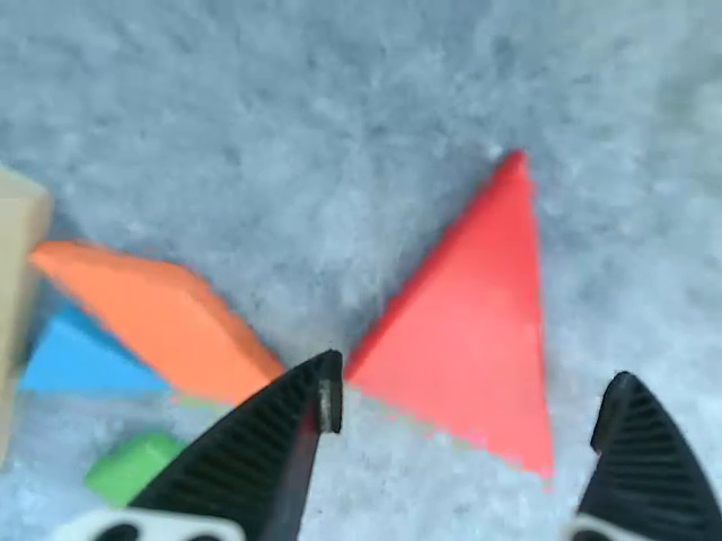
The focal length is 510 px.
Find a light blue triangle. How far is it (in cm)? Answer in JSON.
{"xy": [76, 360], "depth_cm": 13.2}
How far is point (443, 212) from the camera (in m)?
0.11
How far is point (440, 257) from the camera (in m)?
0.11
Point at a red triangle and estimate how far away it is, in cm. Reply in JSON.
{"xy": [452, 355], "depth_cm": 12.3}
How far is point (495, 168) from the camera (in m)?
0.10
